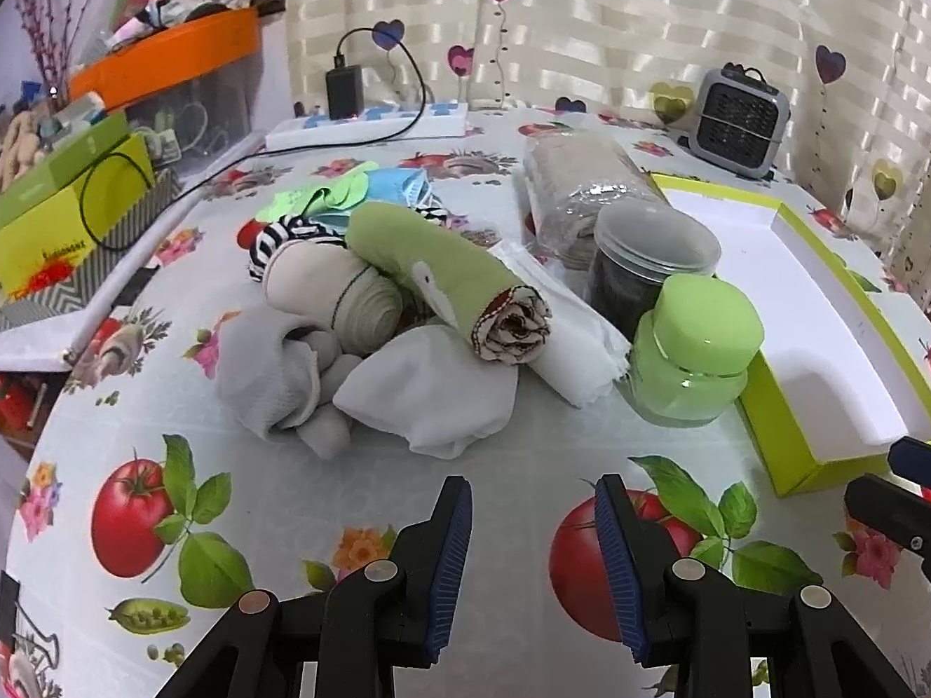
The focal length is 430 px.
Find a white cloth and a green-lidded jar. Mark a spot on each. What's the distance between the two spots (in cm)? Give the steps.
White cloth: at (423, 389), depth ≈ 16.5 cm
Green-lidded jar: at (696, 345), depth ≈ 16.4 cm
Difference across the image ≈ 10.9 cm
Depth difference = 16.5 − 16.4 = 0.1 cm
Total distance = √(difference across the image² + depth difference²) = √(10.9² + 0.1²) = 10.9 cm
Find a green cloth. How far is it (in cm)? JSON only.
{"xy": [338, 196], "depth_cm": 27.6}
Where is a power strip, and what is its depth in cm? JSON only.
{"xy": [443, 120], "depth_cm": 43.2}
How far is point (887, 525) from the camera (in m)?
0.108
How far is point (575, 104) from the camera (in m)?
0.549
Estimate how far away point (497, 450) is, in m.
0.190
